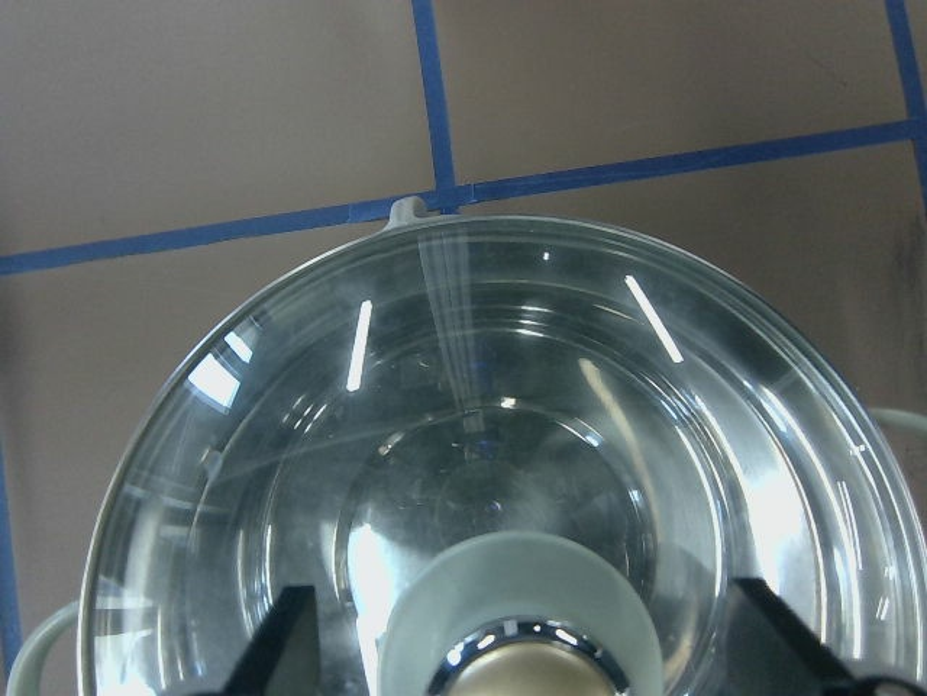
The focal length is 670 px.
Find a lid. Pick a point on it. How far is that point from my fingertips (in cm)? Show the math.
Where the fingertips would meet: at (517, 595), depth ≈ 16.0 cm
Lid: at (426, 419), depth ≈ 27.6 cm
Ahead = object depth - fingertip depth = 27.6 - 16.0 = 11.6 cm
Right of the fingertips ≈ -3.0 cm
Down from the fingertips ≈ -2.9 cm
Straight-line distance = sqrt(ahead^2 + right^2 + down^2) = sqrt(11.6^2 + (-3.0)^2 + (-2.9)^2) = 12.3 cm
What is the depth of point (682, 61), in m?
0.338
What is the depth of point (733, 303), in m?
0.199
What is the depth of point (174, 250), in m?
0.334
